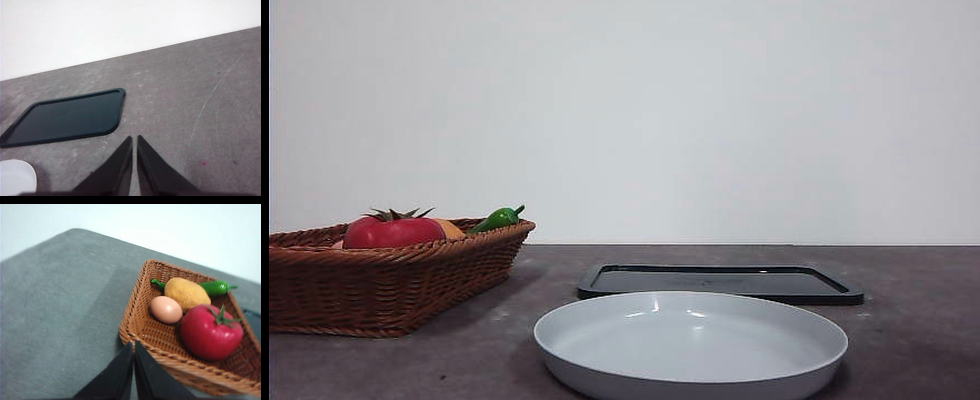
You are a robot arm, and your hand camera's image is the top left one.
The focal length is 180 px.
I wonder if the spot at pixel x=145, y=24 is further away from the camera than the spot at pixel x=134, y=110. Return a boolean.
True
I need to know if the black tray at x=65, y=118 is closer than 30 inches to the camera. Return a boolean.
True
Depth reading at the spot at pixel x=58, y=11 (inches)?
25.4 inches
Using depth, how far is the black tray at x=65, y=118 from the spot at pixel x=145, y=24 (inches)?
17.1 inches
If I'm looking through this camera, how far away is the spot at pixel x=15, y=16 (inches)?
26.0 inches
